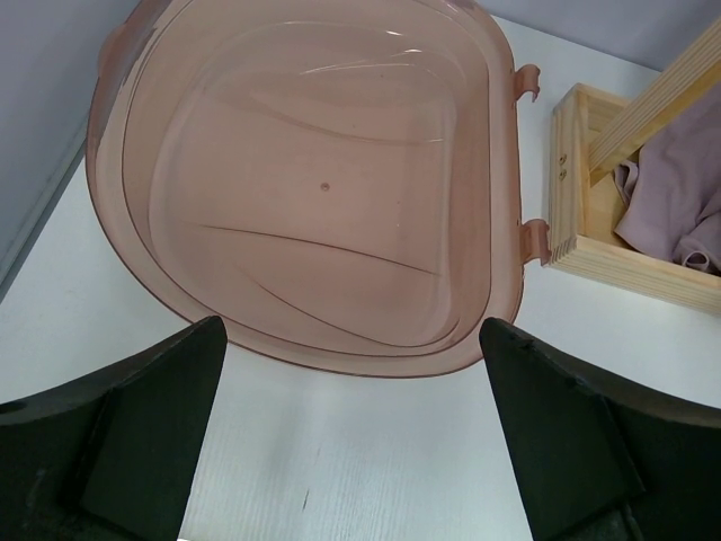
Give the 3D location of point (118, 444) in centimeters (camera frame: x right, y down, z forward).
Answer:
(-4.8, 3.3, 8.5)

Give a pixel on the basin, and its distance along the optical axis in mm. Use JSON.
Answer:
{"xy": [326, 192], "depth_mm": 461}

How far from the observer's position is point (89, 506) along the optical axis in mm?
76

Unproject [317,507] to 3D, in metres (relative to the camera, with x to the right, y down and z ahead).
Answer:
(-0.036, 0.187, 0.350)

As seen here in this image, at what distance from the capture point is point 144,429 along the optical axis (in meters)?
0.096

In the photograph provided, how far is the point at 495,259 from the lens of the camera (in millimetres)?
363

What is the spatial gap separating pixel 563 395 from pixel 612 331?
0.438 metres

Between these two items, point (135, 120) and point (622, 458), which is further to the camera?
point (135, 120)

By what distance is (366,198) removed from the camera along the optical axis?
468 millimetres

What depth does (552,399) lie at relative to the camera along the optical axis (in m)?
0.101

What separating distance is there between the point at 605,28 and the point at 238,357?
0.674 metres

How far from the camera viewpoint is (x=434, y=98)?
0.522 m

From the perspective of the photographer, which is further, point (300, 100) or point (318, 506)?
point (300, 100)

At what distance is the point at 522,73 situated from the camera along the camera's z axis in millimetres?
422

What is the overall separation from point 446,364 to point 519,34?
55.3 cm

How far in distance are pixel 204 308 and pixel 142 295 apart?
124 millimetres

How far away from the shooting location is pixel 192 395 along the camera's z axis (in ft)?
0.402

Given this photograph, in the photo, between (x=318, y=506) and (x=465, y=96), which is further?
(x=465, y=96)
